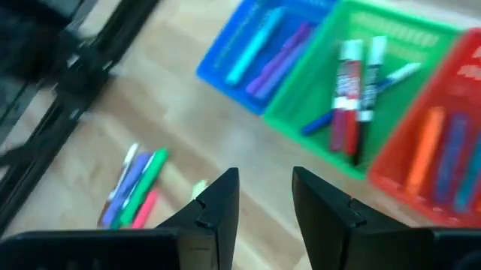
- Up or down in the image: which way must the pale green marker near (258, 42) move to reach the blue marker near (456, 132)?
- down
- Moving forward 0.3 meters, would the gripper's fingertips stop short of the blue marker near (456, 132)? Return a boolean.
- false
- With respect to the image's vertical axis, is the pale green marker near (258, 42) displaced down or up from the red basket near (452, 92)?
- up
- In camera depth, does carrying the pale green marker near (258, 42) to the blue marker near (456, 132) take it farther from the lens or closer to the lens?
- closer
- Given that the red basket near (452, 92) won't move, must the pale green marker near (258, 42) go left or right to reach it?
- right
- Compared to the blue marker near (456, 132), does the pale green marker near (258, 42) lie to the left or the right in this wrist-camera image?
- left
